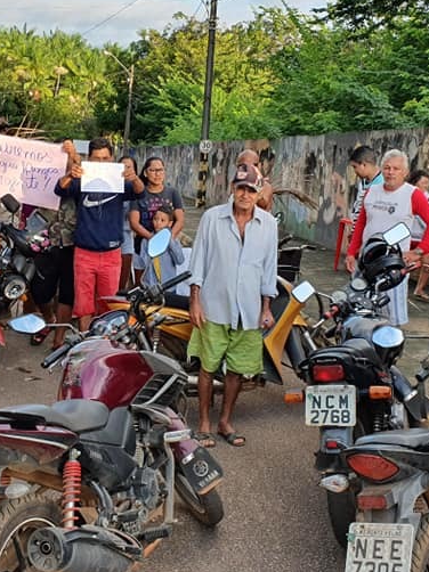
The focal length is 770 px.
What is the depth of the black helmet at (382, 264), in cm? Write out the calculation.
Opposite edges: (378, 238), (379, 290)
Physical span ≈ 29.8 cm
Span in the image = √((379 - 378)² + (290 - 238)²) = 52 px
Depth = focal length · physical span / span in the image = 770 · 29.8 / 52 = 441.3 cm
